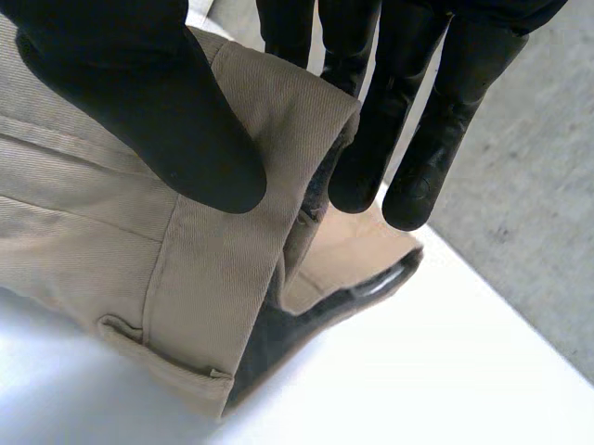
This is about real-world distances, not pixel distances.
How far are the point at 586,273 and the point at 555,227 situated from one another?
0.07 m

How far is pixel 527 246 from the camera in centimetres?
55.2

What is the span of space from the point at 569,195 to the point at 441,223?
0.594 feet

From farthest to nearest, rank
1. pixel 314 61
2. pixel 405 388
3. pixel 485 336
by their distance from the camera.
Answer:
pixel 314 61, pixel 485 336, pixel 405 388

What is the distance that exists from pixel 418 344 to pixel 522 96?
424mm

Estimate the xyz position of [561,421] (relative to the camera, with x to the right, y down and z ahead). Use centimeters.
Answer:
(28.1, 21.2, 38.0)

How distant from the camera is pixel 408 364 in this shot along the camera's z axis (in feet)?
0.97

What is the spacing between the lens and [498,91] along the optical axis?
55.1 centimetres

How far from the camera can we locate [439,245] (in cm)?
58.9

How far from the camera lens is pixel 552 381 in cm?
44.4

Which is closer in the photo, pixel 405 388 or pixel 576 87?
pixel 405 388

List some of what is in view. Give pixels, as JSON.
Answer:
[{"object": "waistband", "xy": [232, 241]}]

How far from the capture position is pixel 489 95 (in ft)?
1.83

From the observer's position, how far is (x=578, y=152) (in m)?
0.51

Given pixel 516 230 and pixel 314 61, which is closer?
pixel 516 230

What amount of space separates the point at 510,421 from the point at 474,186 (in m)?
0.36

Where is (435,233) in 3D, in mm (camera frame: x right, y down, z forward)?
(242, 23, 622)

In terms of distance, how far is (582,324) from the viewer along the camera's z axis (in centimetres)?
52.5
